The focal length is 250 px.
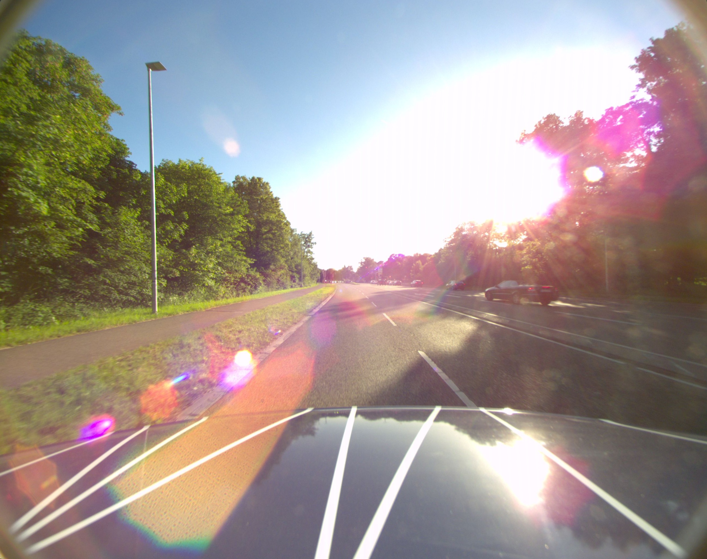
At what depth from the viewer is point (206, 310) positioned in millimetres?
13066

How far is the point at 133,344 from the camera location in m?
6.71

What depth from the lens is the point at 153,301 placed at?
11.9 m

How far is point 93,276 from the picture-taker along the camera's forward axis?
10043 millimetres

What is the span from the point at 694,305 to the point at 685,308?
1929 millimetres

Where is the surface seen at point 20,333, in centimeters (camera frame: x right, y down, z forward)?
(-917, 141, 680)

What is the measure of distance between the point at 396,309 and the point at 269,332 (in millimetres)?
7315

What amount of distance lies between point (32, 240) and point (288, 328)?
9.04m

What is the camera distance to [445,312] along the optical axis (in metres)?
11.6

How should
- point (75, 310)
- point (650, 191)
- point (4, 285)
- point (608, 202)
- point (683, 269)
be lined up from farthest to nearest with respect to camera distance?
point (683, 269), point (608, 202), point (650, 191), point (75, 310), point (4, 285)

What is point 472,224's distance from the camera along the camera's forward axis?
5633cm

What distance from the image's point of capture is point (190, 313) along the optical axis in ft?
38.8

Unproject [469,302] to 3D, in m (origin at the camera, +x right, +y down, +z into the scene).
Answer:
(7.26, 1.27, 15.69)

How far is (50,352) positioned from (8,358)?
1.85 feet

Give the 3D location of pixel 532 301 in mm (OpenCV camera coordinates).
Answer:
(8834, 937, 12341)

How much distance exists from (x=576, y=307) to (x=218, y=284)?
2165 cm

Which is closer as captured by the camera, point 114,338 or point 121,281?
point 114,338

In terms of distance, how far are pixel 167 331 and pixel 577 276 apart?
35829 millimetres

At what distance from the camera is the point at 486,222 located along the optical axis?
174 ft

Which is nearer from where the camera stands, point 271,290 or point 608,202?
point 608,202

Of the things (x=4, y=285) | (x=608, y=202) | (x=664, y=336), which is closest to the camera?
(x=664, y=336)

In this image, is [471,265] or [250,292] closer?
[250,292]

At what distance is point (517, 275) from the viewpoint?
37.4 metres
